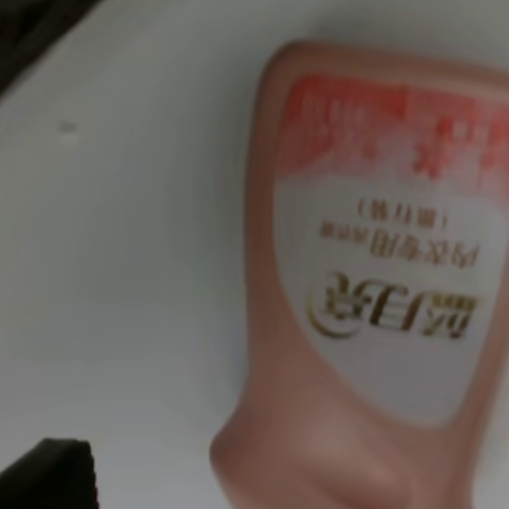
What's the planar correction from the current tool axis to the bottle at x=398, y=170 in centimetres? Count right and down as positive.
(+0.4, -3.1)
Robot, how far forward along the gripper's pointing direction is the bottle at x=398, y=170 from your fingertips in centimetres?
3.8
